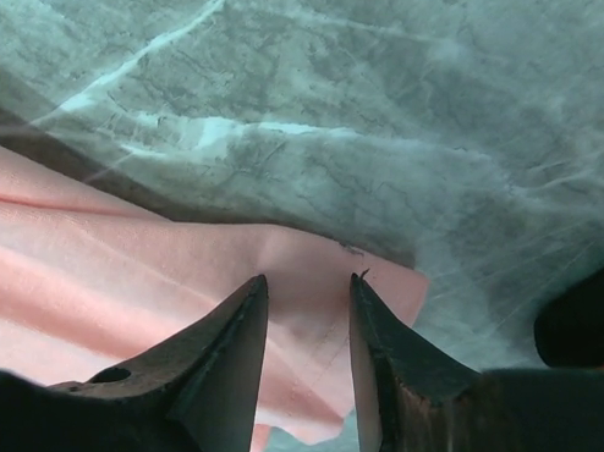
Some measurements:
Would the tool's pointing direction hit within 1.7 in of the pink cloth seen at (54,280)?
No.
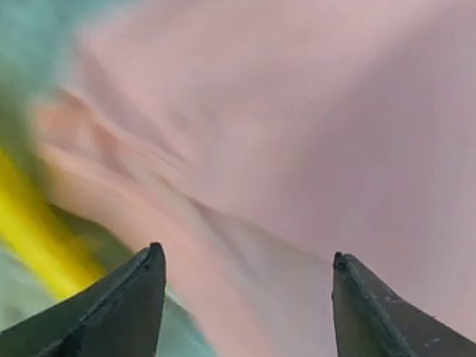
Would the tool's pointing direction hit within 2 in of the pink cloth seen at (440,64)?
No.
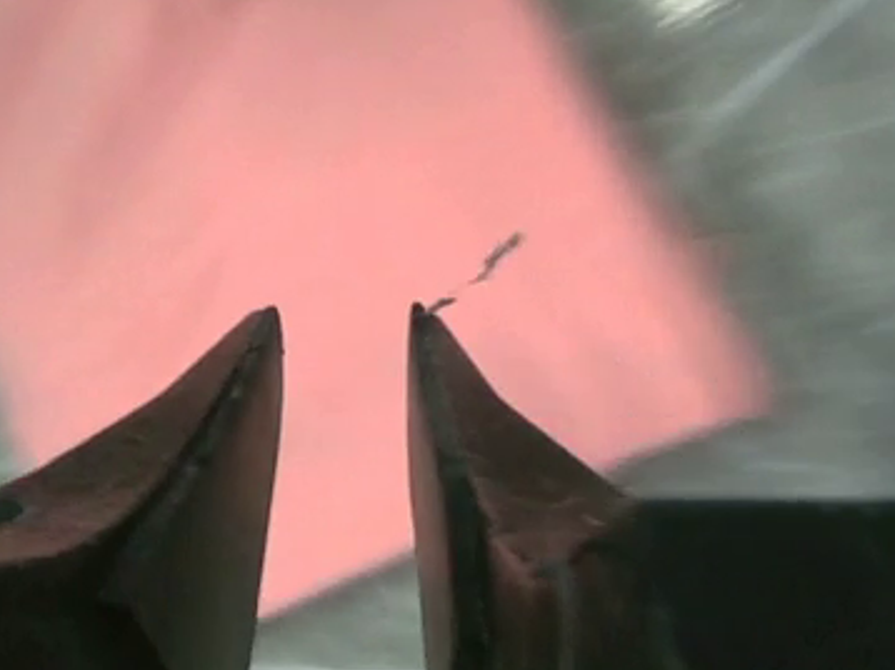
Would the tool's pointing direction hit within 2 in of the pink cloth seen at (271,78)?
No.
